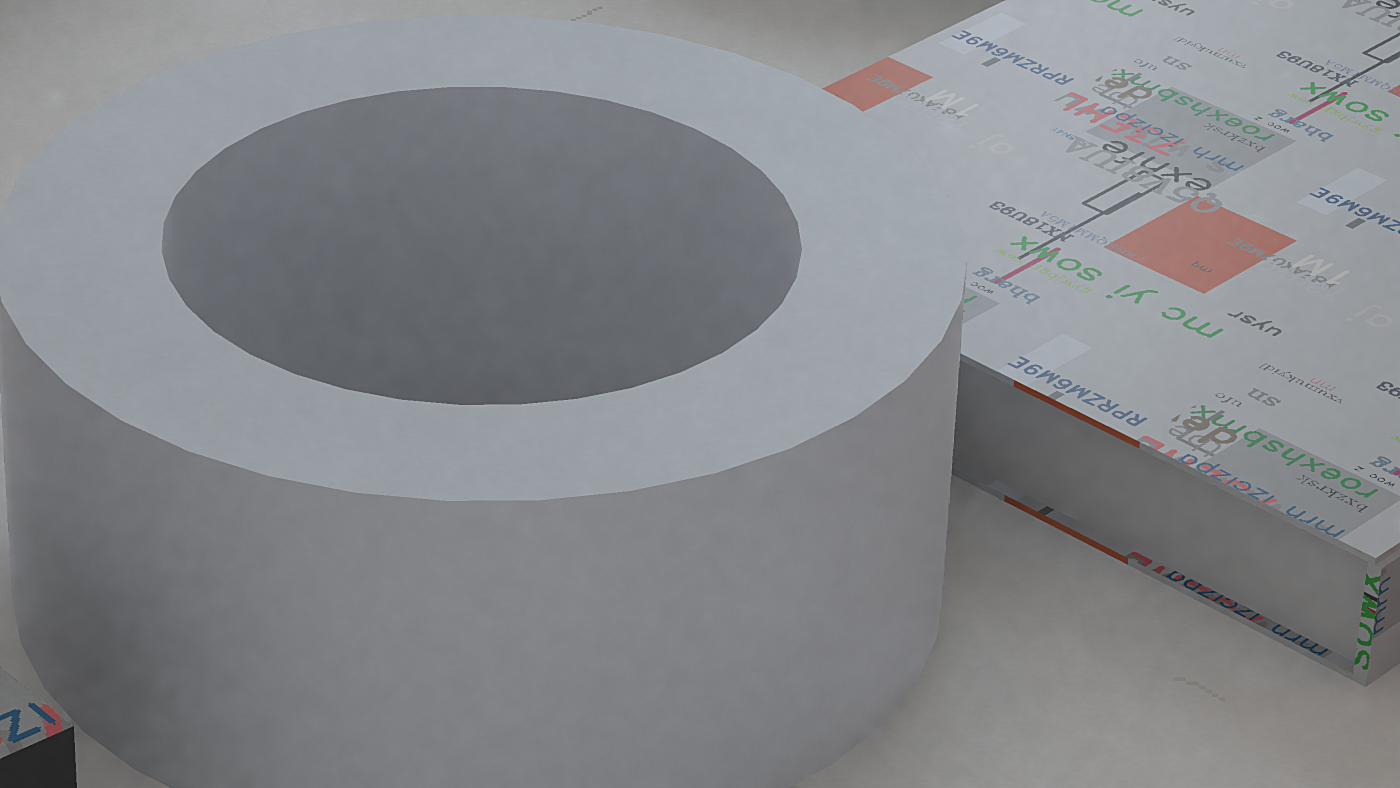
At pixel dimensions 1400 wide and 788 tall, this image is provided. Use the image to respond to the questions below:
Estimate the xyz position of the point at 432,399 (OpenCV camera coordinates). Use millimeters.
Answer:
(-35, 1, 591)

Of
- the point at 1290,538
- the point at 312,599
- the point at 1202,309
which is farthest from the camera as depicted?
the point at 1202,309

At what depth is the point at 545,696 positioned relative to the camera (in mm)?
501

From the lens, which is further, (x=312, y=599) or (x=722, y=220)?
(x=722, y=220)

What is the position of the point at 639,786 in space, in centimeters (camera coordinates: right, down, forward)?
(-0.7, 4.5, 51.1)

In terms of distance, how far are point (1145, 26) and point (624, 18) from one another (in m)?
0.09

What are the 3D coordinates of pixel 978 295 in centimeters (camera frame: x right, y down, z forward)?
(3.6, -1.3, 58.6)

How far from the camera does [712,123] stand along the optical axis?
1.841ft

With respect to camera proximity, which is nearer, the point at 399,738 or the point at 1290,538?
the point at 399,738

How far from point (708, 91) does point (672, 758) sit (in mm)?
98

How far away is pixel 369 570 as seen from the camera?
0.49 meters

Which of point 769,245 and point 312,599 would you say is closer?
point 312,599

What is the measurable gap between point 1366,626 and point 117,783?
150 millimetres

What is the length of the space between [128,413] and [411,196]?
84mm

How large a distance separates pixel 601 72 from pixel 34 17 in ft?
0.47

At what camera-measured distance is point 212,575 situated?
1.641 ft

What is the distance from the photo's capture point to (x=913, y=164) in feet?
1.82

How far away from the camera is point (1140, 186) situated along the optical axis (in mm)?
612

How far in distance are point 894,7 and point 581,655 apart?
221mm

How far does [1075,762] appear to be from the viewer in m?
0.53

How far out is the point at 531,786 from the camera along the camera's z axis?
507mm

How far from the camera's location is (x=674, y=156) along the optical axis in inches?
22.21

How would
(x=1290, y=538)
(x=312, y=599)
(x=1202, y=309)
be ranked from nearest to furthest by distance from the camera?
1. (x=312, y=599)
2. (x=1290, y=538)
3. (x=1202, y=309)
